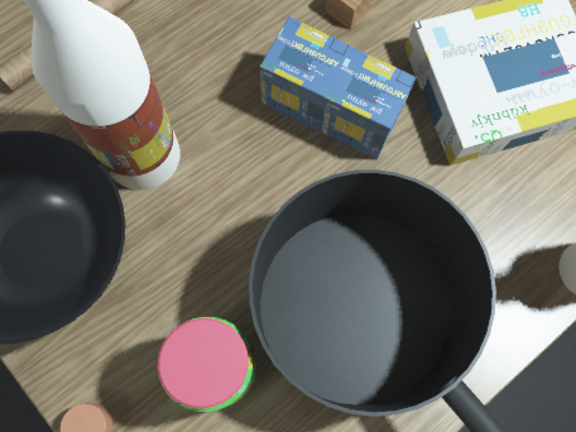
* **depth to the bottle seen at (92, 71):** 41.7 centimetres.
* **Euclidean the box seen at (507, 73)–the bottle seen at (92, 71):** 40.4 centimetres.
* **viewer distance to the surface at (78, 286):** 57.6 centimetres.
